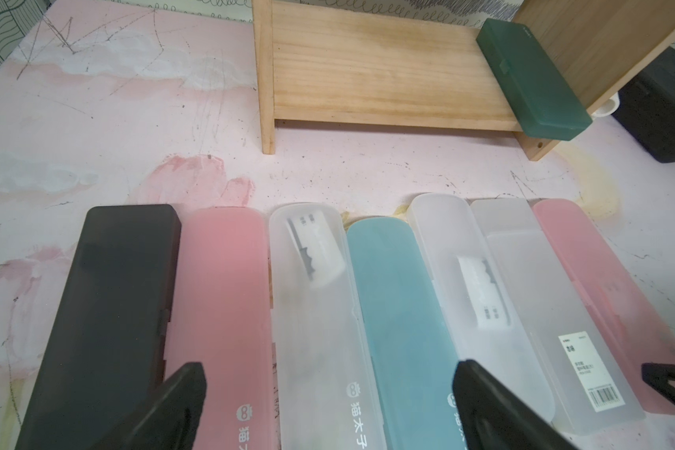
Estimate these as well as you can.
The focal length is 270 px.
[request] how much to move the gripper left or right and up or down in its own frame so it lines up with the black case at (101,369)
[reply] left: 15.6 cm, down: 7.6 cm
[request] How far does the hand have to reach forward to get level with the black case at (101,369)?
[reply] 5.8 cm
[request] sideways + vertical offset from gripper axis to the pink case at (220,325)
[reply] left: 8.6 cm, down: 7.2 cm
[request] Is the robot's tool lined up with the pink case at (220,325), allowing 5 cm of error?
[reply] no
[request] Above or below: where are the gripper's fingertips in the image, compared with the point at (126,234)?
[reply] below
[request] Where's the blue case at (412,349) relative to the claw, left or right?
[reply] right
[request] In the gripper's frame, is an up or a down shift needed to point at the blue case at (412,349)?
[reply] down
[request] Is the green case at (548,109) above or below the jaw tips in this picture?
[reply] above
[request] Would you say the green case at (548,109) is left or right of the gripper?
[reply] right
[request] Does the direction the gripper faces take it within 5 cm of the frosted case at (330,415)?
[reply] no
